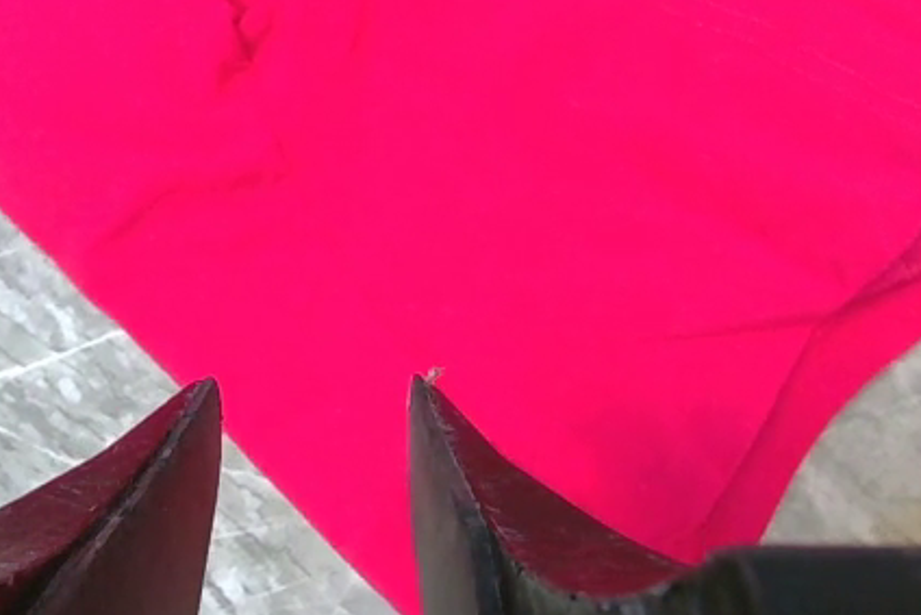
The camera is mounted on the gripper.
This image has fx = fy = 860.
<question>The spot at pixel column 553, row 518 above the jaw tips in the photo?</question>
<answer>No.</answer>
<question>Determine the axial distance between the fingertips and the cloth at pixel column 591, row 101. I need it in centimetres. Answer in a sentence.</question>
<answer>In the gripper's forward direction, the gap from the tips to the cloth at pixel column 591, row 101 measures 12.2 cm.</answer>
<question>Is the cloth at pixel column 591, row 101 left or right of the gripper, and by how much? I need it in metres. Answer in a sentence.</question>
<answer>The side-to-side move that centers the gripper on the cloth at pixel column 591, row 101 is 0.077 m to the right.</answer>
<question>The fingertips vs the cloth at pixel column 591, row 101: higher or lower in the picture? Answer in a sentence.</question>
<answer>In the picture, the fingertips appear lower than the cloth at pixel column 591, row 101.</answer>
